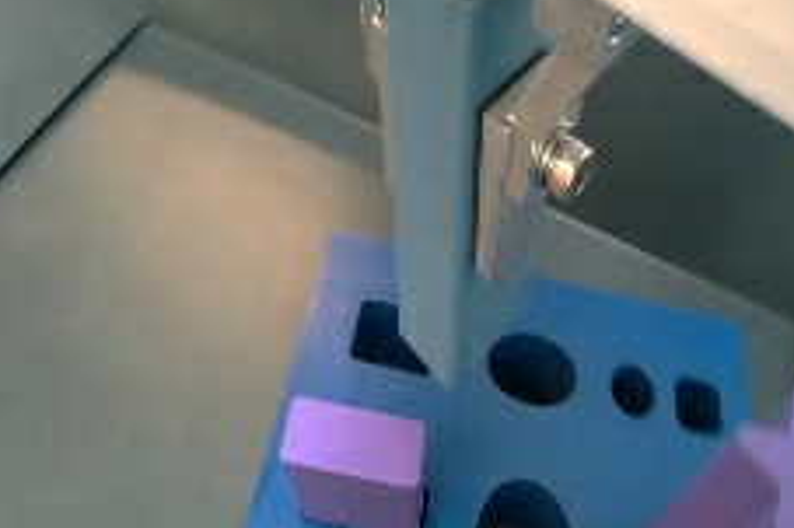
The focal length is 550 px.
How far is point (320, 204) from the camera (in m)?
0.387
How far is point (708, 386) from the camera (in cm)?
28.0
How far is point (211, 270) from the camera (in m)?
0.360
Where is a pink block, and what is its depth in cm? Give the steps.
Location: (348, 466)
Opposite edges: (279, 454), (420, 484)
Size in pixels = √((420 − 279)² + (484 − 454)²) = 144 px
Actual size ≈ 5.3 cm
Distance = focal length × actual size / size in pixels = 550 × 5.3 / 144 = 20.2 cm
